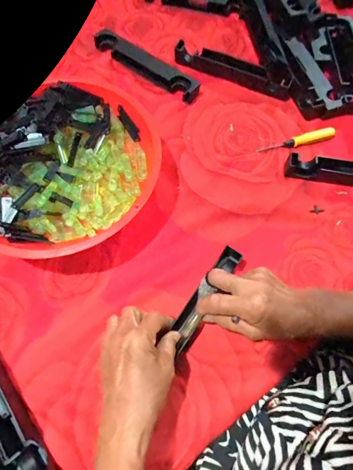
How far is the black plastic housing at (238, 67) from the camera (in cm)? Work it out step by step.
Edge pixels: (174, 49), (286, 90)
Real size across the view ≈ 19.4 cm
Apparent size = √((286 - 174)² + (90 - 49)²) = 119 px
Focal length ≈ 310 px
Depth = focal length · real size / apparent size = 310 · 19.4 / 119 = 50.5 cm
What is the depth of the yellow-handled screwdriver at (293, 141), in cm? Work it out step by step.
Edge pixels: (256, 152), (335, 131)
Real size across the view ≈ 12.3 cm
Apparent size = √((335 - 256)² + (152 - 131)²) = 82 px
Depth = focal length · real size / apparent size = 310 · 12.3 / 82 = 46.5 cm
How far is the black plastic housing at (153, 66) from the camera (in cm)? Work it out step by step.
Edge pixels: (95, 34), (197, 95)
Real size across the view ≈ 19.3 cm
Apparent size = √((197 - 95)² + (95 - 34)²) = 119 px
Depth = focal length · real size / apparent size = 310 · 19.3 / 119 = 50.3 cm
